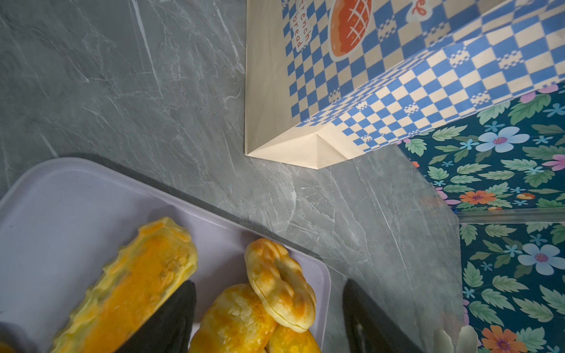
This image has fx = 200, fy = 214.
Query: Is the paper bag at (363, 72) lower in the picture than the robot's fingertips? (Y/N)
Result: N.
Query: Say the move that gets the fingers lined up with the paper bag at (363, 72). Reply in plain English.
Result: Jog 7.4 centimetres to the right and 8.8 centimetres up.
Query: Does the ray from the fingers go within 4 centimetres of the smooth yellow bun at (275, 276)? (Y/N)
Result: N.
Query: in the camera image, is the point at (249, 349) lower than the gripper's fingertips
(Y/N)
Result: Y.
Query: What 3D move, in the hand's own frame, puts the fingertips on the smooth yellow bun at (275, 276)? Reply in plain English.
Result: The TCP reaches the smooth yellow bun at (275, 276) after a tool-frame translation of 0.6 centimetres to the right, 9.3 centimetres down and 8.1 centimetres forward.
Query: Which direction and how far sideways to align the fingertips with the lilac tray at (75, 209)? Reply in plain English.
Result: That's 18.2 centimetres to the left.
